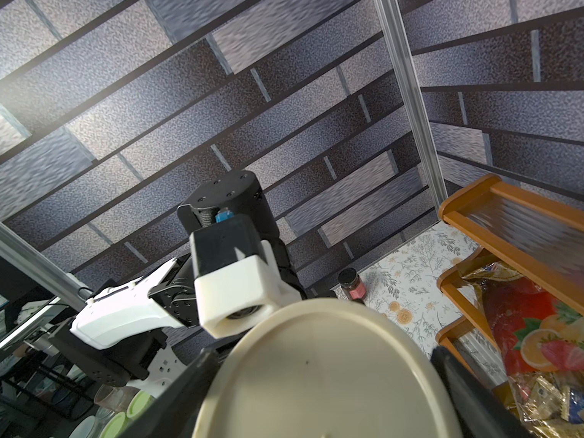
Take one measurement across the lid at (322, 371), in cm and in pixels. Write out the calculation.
Real size ~ 6.8 cm
Endpoints: (218, 371), (435, 371)
Size in the image = 435 - 218 = 217 px
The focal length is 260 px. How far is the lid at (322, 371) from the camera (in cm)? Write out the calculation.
Depth = focal length * real size / size in the image = 260 * 6.8 / 217 = 8.1 cm
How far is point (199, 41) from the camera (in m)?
0.535
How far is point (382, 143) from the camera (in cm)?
73.2
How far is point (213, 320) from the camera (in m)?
0.112
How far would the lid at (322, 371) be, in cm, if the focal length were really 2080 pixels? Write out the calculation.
Depth = focal length * real size / size in the image = 2080 * 6.8 / 217 = 65.2 cm
